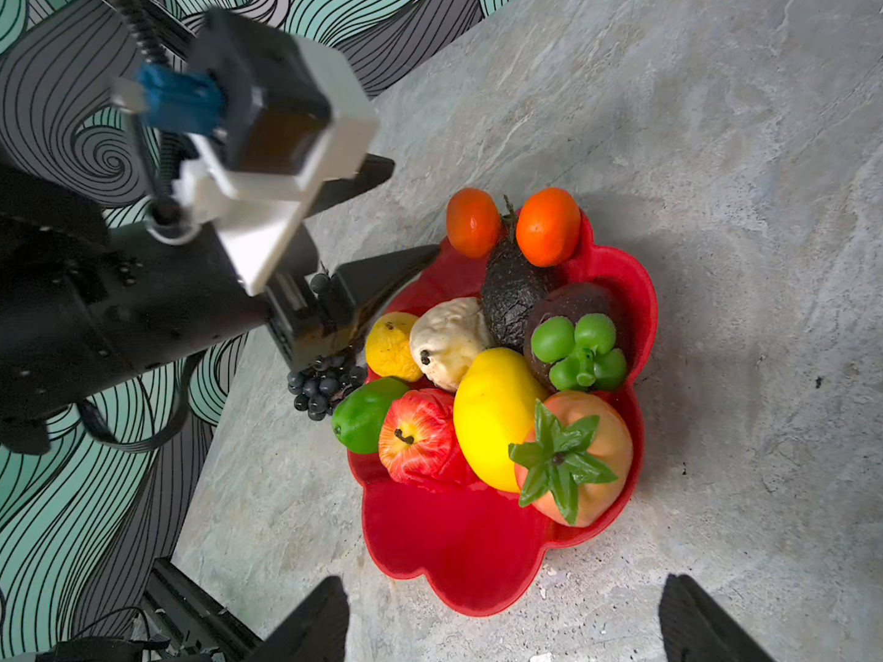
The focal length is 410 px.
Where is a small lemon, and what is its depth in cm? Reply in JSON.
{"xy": [389, 346], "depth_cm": 32.6}
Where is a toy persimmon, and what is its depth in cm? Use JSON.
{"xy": [582, 465], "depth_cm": 18.1}
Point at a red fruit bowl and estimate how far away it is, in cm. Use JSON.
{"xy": [458, 548], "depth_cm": 27.0}
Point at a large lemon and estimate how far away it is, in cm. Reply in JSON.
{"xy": [492, 414], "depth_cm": 24.3}
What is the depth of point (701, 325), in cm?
24.7
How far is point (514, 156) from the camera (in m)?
0.415
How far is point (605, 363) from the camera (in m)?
0.219
